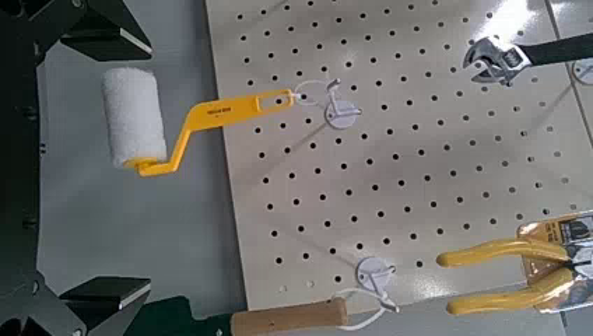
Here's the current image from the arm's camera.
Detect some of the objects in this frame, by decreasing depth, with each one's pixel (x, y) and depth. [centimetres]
- white pegboard: [437, 160]; 33.2 cm
- white hook: [374, 275]; 31.5 cm
- yellow paint roller: [130, 95]; 24.4 cm
- yellow handled pliers: [575, 259]; 23.6 cm

